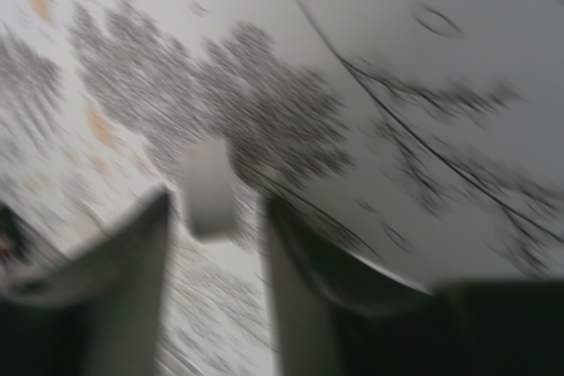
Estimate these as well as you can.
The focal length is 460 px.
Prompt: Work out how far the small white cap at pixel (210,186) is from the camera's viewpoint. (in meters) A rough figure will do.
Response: Roughly 0.13 metres

